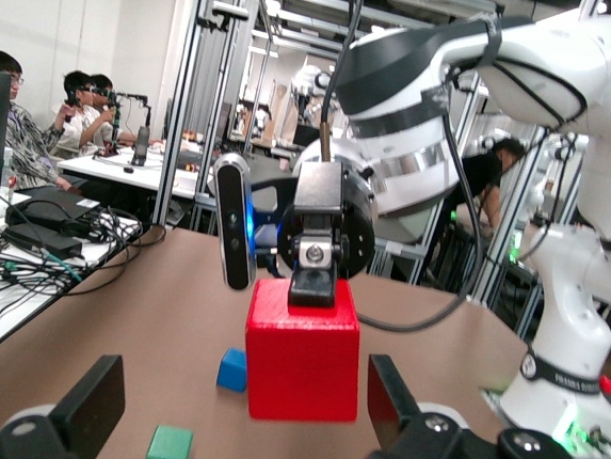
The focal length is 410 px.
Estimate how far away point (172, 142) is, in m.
1.370
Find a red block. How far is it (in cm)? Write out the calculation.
Location: (302, 349)
Edges: (302, 307), (302, 420)
Size in the image = 420 - 307 = 113 px
True size: about 6.1 cm
Depth = focal length * true size / size in the image = 410 * 6.1 / 113 = 22.1 cm
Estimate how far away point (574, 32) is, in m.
0.492
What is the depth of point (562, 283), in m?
0.771
